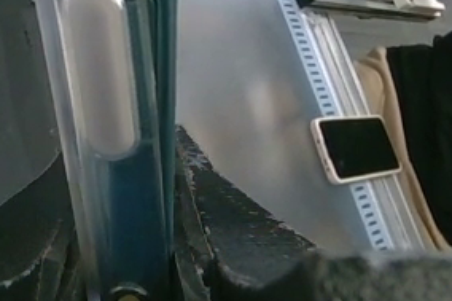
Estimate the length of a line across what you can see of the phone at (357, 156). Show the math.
Physical size ≈ 7.6 cm
Endpoints: (349, 116), (363, 179)
Size in pixels = √((363 - 349)² + (179 - 116)²) = 65 px
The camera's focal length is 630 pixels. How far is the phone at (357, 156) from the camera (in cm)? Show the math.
Distance = focal length · physical size / size in pixels = 630 · 7.6 / 65 = 73.7 cm
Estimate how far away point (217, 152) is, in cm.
60.4
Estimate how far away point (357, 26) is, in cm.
101.4
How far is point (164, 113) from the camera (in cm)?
7.6
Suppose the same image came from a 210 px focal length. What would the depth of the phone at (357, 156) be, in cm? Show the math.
Distance = focal length · physical size / size in pixels = 210 · 7.6 / 65 = 24.6 cm
